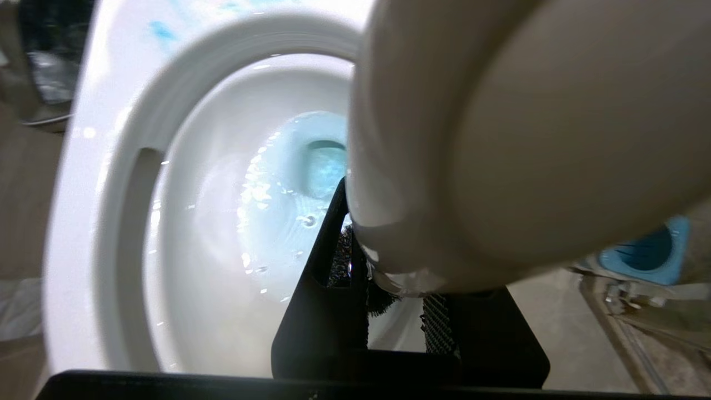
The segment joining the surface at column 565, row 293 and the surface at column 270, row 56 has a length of sixty-three centimetres.
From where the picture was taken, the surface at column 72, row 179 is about twenty-nine centimetres away.
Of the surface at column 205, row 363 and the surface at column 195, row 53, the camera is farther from the surface at column 205, row 363.
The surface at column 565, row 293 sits sixty-four centimetres from the camera.
